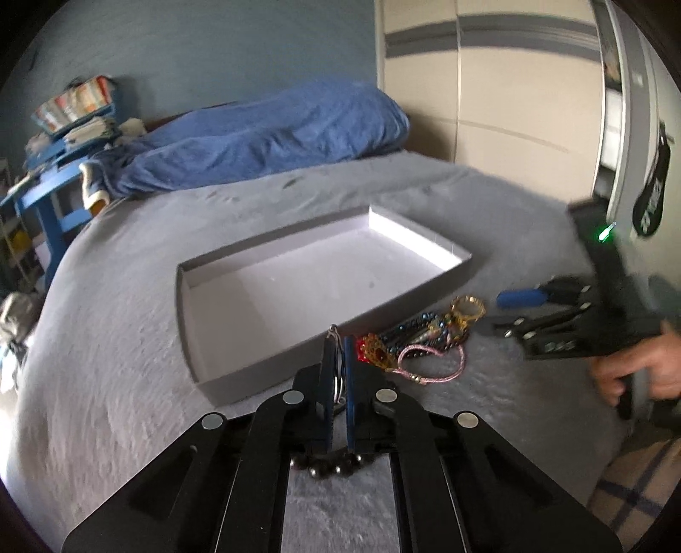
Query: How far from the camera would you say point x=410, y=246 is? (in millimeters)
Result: 349 millimeters.
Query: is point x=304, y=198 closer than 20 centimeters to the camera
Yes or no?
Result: No.
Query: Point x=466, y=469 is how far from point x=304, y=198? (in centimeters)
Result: 57 centimeters.
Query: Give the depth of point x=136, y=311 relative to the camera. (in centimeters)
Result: 26 centimeters.
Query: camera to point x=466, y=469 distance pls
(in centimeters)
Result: 4 centimeters.
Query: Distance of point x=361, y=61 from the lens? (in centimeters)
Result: 151 centimeters.
